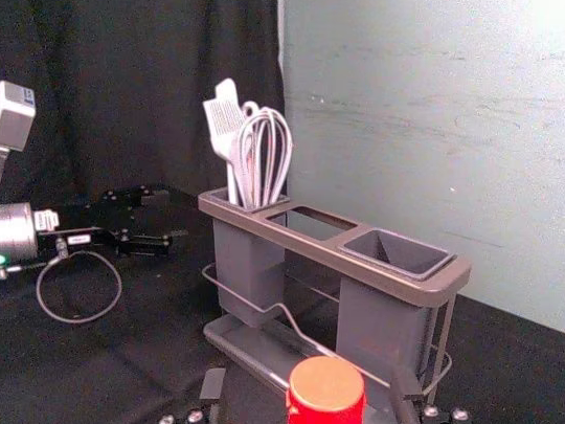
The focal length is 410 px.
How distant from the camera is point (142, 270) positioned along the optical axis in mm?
571

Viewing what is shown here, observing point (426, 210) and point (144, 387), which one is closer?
point (144, 387)

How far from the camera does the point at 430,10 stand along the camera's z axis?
0.739 m

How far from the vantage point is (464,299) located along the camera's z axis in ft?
1.697

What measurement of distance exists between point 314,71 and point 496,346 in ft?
2.279

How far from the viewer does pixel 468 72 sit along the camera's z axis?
72.6cm

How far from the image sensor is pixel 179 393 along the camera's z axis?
1.213 ft

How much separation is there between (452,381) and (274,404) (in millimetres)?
175

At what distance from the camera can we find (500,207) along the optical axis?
75.2cm

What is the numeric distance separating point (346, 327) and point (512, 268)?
0.607 m

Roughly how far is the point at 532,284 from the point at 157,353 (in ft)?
2.223

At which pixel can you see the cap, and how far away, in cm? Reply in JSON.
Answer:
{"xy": [325, 404], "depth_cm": 14.0}

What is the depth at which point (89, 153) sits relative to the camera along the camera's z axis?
84.3 cm

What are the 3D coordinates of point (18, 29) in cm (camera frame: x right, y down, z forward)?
(-44.2, -30.4, 69.3)

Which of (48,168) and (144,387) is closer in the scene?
(144,387)

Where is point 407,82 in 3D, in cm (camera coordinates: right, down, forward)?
(24.1, -25.0, 80.2)

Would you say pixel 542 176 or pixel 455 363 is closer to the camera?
pixel 455 363

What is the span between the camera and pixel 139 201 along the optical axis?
0.492 metres
